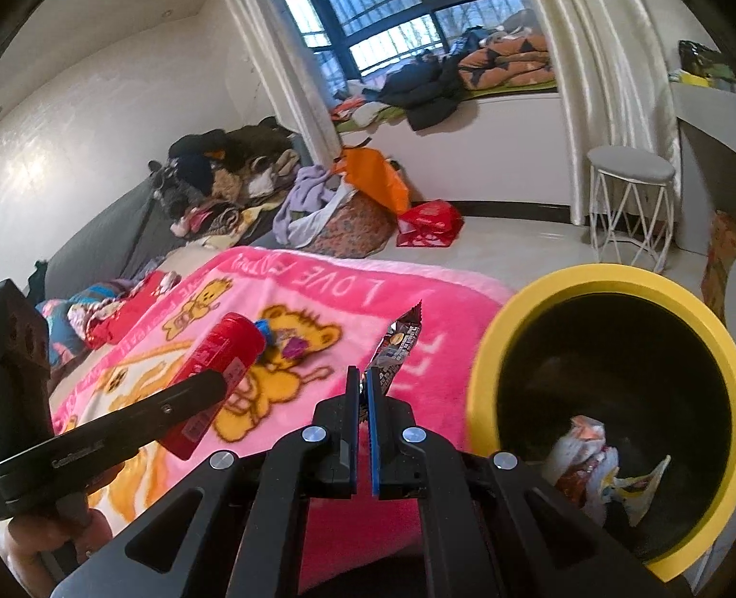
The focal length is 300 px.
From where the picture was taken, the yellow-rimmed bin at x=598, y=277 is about 0.205 meters away.
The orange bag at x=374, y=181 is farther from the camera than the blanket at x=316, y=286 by 1.016 meters.
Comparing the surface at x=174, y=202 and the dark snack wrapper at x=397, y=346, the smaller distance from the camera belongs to the dark snack wrapper at x=397, y=346.
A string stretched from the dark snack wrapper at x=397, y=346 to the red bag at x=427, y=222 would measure 1.372 meters.
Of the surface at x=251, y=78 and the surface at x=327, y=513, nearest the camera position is the surface at x=327, y=513.
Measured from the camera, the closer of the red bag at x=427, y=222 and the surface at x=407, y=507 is the surface at x=407, y=507.
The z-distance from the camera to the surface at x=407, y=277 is 0.372 meters.
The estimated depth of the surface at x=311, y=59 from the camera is 1.573 meters.
